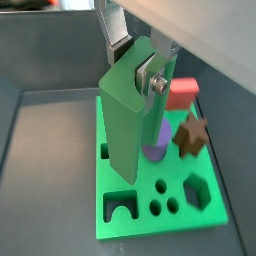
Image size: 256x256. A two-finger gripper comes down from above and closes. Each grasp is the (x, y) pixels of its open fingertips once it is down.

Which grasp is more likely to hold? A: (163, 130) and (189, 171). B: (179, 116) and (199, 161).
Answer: B

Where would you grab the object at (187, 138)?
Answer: [[175, 124], [207, 153]]

